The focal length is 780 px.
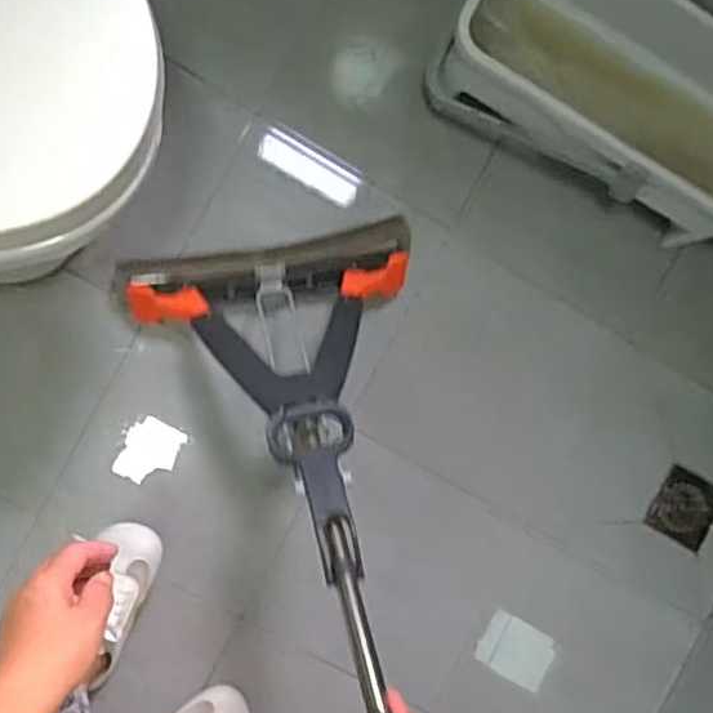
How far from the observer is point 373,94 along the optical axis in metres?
1.104

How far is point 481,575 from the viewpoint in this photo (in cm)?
114.1

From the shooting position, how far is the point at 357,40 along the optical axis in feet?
3.586

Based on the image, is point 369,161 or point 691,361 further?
point 691,361

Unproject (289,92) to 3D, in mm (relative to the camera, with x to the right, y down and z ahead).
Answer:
(-93, -342, 1098)

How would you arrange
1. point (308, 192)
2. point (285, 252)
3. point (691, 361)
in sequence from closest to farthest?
1. point (285, 252)
2. point (308, 192)
3. point (691, 361)

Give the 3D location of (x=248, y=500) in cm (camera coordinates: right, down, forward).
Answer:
(-14.9, 19.9, 104.7)

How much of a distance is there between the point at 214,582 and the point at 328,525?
38.0cm

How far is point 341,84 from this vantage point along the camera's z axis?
110.3cm

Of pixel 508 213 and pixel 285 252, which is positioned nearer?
pixel 285 252

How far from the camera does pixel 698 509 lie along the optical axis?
1.172 metres

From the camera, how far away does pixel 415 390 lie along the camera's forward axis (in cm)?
112.4

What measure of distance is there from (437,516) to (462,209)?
43.2cm

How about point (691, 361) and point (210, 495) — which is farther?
point (691, 361)

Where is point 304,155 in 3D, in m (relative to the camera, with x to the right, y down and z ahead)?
(-0.072, -0.259, 1.084)

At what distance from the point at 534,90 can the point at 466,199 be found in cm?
17.2

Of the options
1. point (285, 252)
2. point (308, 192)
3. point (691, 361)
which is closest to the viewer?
point (285, 252)

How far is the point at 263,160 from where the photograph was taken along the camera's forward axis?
43.26 inches

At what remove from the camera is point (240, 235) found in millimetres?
1103

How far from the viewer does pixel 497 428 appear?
3.793 ft

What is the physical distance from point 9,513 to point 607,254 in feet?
2.878

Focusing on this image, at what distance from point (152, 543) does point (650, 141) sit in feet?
2.832

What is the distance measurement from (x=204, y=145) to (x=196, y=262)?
0.162m
